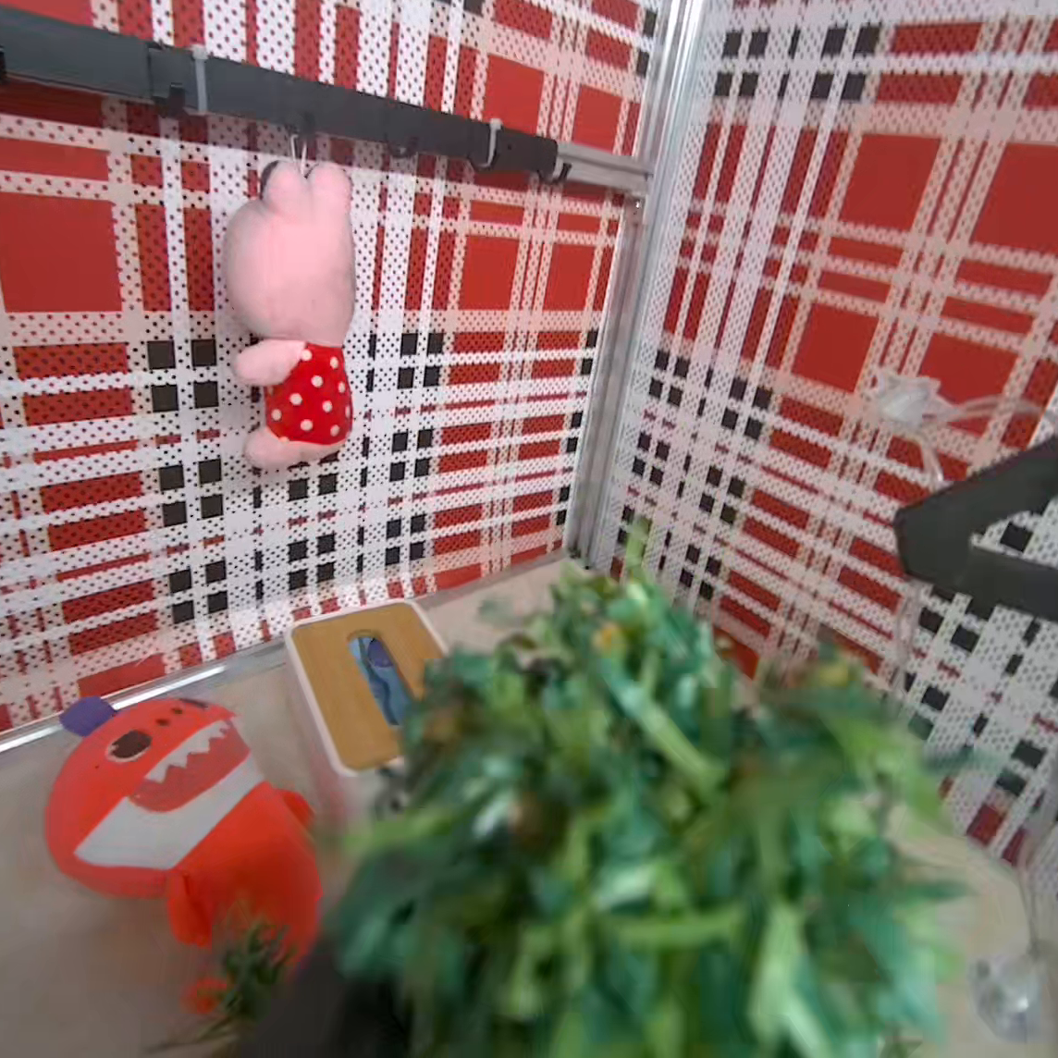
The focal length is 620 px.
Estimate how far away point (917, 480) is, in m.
0.587
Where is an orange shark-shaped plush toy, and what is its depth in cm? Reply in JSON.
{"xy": [167, 820], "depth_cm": 36.6}
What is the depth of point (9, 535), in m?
0.469
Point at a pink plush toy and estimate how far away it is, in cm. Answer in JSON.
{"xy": [291, 251], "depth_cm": 41.6}
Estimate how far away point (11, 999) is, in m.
0.348
